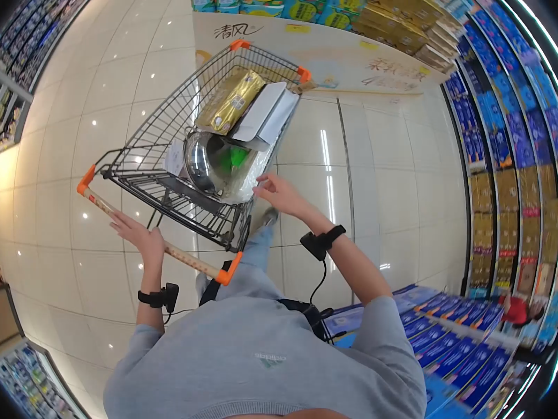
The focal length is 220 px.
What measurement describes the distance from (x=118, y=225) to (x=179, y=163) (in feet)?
1.615

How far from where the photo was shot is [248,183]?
2.484 feet

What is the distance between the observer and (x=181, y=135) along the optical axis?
33.36 inches

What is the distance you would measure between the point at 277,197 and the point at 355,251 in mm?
200

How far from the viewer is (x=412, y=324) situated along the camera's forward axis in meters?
1.150

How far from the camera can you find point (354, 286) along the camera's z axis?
1.356 feet

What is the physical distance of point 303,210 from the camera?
0.442m

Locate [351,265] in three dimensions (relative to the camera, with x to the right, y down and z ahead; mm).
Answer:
(145, 112, 405)

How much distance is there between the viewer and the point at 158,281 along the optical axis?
0.402m

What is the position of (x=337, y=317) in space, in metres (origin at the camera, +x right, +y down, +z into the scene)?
(0.465, 0.855, 1.493)

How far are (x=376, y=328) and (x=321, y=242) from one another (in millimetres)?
231

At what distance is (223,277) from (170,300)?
0.147 meters

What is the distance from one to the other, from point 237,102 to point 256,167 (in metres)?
0.285

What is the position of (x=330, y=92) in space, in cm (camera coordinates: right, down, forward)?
(46.5, -104.1, 167.1)

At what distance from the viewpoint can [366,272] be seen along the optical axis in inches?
15.48

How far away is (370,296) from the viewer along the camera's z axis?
0.388m

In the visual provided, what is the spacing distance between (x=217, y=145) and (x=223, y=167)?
110 mm

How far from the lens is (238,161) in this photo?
973 millimetres
